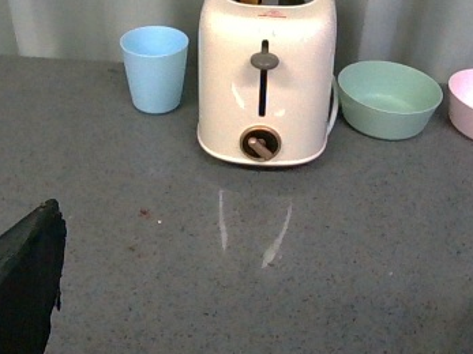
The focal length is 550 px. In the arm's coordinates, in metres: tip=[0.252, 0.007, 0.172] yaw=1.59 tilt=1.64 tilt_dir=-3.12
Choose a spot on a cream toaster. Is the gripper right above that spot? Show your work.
Cream toaster: pixel (267, 51)
Going straight down, the gripper lands: below the image
Gap right in the image ~ 0.021 m
Gap up in the image ~ 0.362 m
Image right, in the arm's axes = (cos(yaw), sin(yaw)) = (cos(1.59), sin(1.59)) = (-0.019, 1.000)
Image up, in the arm's axes = (-sin(yaw), cos(yaw)) = (-1.000, -0.019)
Move = gap right * image right + gap up * image up = 0.021 * (-0.019, 1.000) + 0.362 * (-1.000, -0.019) = (-0.362, 0.014) m
Goal = tip + move = (0.252, 0.007) + (-0.362, 0.014) = (-0.110, 0.021) m
Distance to move = sqrt((-0.362)**2 + 0.014**2) = 0.362 m
Lined up (within 0.02 m)? 0.362 >= 0.02, so no
